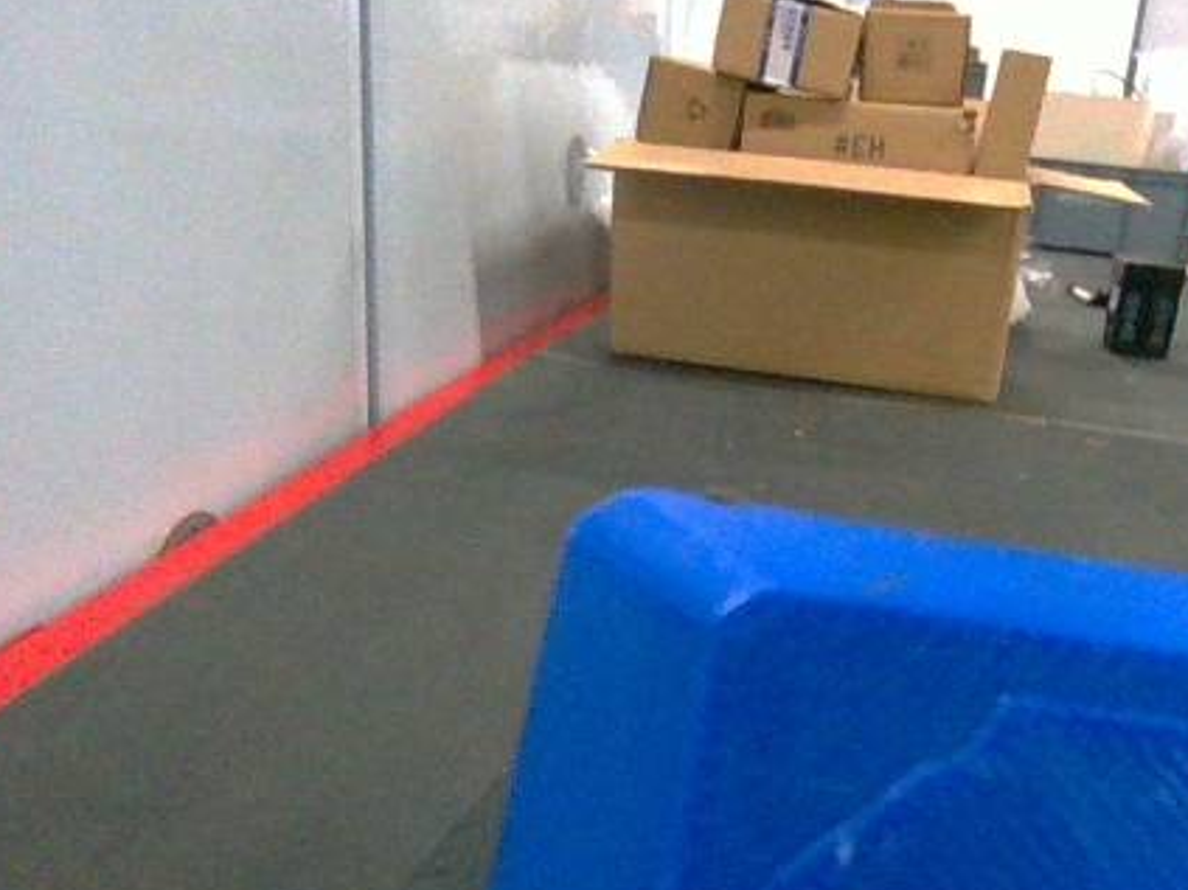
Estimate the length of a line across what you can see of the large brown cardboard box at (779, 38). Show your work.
Real size ≈ 15.5 cm
Endpoints: (720, 27), (855, 54)
Apparent size = sqrt((855 - 720)^2 + (54 - 27)^2) = 138 px
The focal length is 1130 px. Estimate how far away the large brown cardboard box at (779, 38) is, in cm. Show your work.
Distance = focal length * real size / apparent size = 1130 * 15.5 / 138 = 126.9 cm
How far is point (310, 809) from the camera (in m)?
0.527
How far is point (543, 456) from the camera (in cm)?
103.8
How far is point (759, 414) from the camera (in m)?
1.231
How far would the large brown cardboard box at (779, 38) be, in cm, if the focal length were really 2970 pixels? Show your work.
Distance = focal length * real size / apparent size = 2970 * 15.5 / 138 = 333.6 cm
